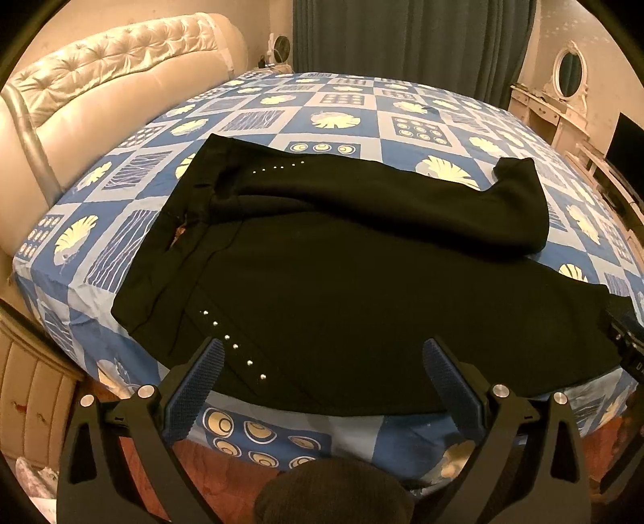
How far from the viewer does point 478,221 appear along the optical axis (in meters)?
0.26

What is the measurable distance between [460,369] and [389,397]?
0.10 metres

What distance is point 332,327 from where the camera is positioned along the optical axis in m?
0.20

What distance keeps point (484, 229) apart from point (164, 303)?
1.175ft

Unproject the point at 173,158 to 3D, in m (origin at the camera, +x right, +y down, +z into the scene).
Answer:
(-0.332, -0.248, 0.437)

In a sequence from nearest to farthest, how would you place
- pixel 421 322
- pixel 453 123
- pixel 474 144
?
pixel 421 322
pixel 474 144
pixel 453 123

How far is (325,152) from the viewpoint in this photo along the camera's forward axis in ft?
1.35

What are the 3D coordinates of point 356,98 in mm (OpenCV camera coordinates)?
(116, -588, 696)

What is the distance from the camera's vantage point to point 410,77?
197.6cm

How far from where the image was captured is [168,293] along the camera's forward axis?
21.2 cm

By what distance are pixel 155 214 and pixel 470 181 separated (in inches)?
20.95

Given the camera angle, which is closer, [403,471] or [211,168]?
[403,471]

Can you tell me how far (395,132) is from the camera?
494 millimetres

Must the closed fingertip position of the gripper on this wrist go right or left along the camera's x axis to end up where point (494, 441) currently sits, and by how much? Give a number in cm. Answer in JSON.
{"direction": "right", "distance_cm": 4.7}

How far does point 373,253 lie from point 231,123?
57.7cm

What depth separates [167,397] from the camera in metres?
0.06

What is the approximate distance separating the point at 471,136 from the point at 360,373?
2.345ft

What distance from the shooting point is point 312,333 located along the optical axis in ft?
0.63

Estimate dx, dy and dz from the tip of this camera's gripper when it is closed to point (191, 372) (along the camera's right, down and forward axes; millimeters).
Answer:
(-48, 3, -54)

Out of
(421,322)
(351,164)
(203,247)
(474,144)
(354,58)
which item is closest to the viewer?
(421,322)

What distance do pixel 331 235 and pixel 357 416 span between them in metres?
0.18

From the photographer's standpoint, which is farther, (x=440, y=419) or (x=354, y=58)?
(x=354, y=58)

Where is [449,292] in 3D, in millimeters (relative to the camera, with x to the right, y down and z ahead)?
(126, 22, 221)

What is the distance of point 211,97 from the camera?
2.658 feet

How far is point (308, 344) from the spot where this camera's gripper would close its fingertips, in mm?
62

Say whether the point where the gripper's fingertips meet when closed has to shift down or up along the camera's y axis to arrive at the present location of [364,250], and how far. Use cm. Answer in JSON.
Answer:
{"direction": "up", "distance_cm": 5.5}

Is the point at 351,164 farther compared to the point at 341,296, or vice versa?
the point at 351,164
